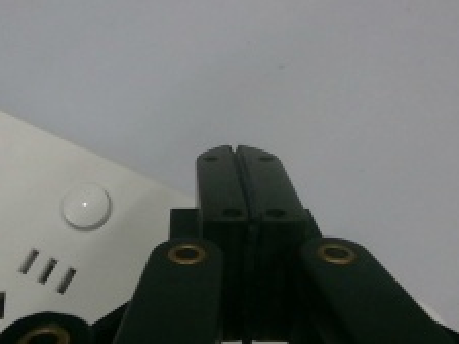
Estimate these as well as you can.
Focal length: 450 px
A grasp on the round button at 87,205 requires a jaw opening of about fifteen millimetres.
